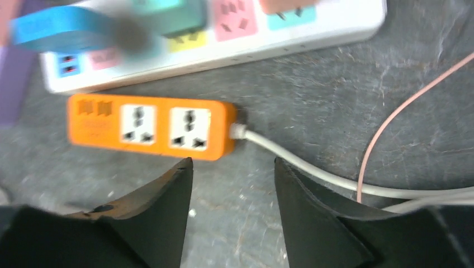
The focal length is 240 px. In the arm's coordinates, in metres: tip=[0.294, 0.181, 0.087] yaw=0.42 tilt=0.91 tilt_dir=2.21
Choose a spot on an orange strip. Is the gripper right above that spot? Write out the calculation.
Orange strip: at (151, 127)
Spot straight below the gripper: (256, 153)
Gap right in the picture ≈ -0.086 m
Gap up in the picture ≈ 0.024 m
Picture right, in the arm's axes = (cos(yaw), sin(yaw)) = (cos(0.42), sin(0.42)) = (0.913, 0.408)
Picture up, in the arm's axes = (-sin(yaw), cos(yaw)) = (-0.408, 0.913)
Move = gap right * picture right + gap up * picture up = -0.086 * (0.913, 0.408) + 0.024 * (-0.408, 0.913) = (-0.088, -0.013) m
Goal = tip + move = (0.294, 0.181) + (-0.088, -0.013) = (0.206, 0.168) m
Distance to move = sqrt((-0.088)^2 + (-0.013)^2) = 0.089 m
Lined up (within 0.02 m)? 0.089 >= 0.02, so no
